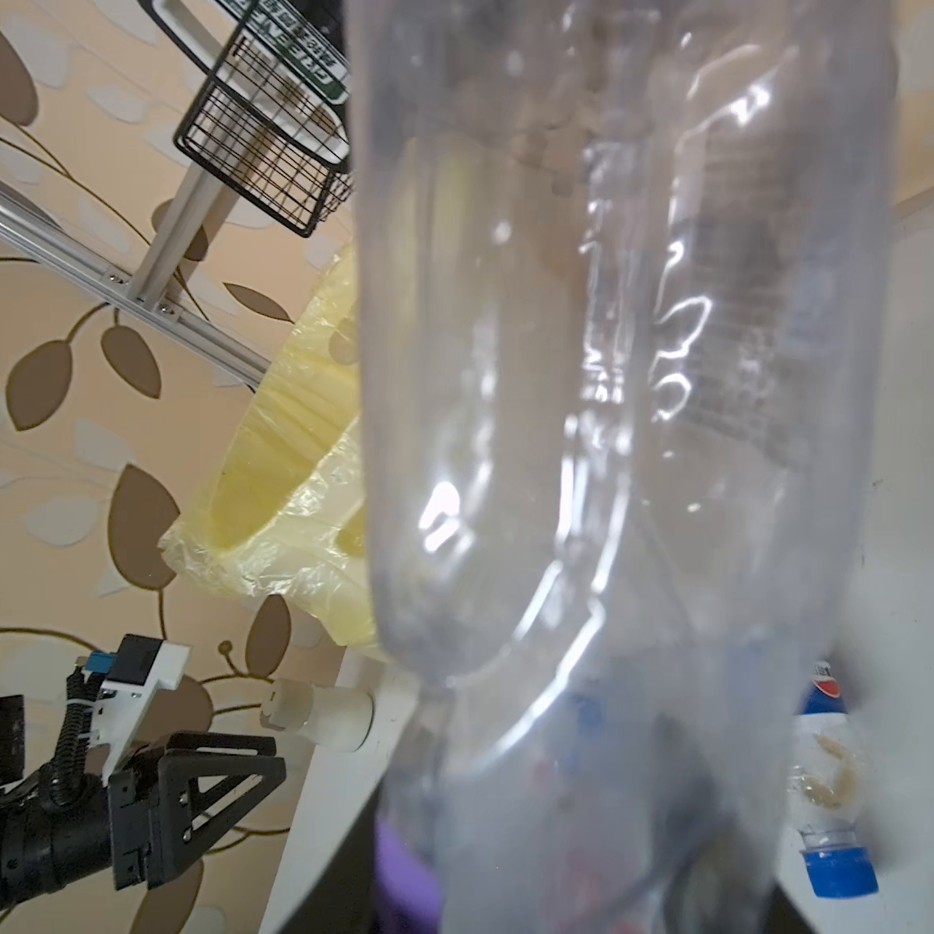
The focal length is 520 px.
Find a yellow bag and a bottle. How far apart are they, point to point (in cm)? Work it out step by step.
Yellow bag: at (268, 533), depth ~ 23.2 cm
Bottle: at (823, 753), depth ~ 28.1 cm
Gap across the image ~ 29.7 cm
Depth gap = 28.1 - 23.2 = 4.9 cm
Straight-line distance = sqrt(gap across the image**2 + depth gap**2) = sqrt(29.7**2 + 4.9**2) = 30.1 cm
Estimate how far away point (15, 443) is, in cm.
60.5
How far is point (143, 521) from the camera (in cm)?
68.1
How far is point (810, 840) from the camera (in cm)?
27.3
